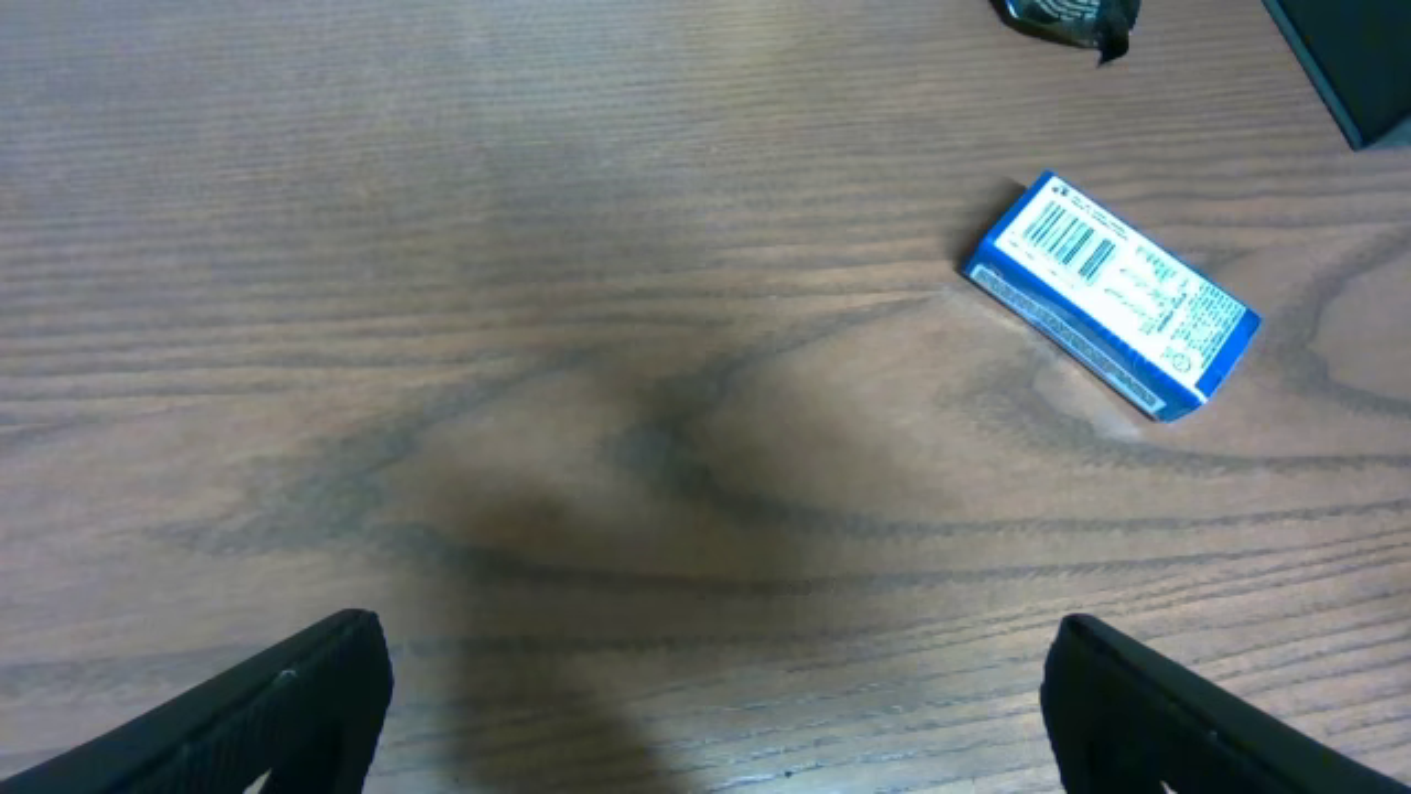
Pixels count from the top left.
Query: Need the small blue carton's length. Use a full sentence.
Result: At full length, the small blue carton measures close to 7.6 cm.
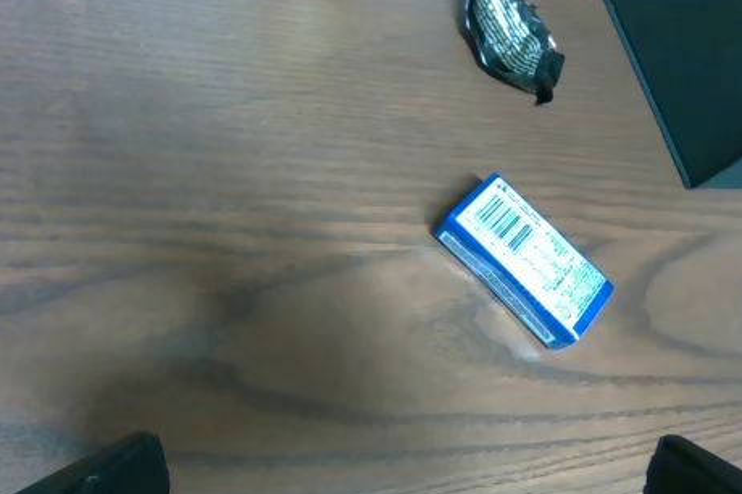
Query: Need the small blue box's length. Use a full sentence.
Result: At full length, the small blue box measures close to 7.7 cm.
